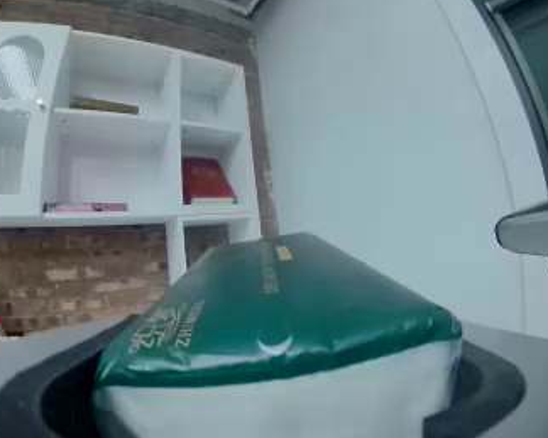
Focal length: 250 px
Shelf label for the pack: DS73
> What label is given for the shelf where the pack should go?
DS73
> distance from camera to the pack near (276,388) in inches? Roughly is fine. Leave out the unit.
2
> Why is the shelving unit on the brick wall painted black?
It's white, not black.
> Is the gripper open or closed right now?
It's open, with its dark jaws apart on either side of the shiny pack.
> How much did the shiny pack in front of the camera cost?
I can't tell its price from the photo.
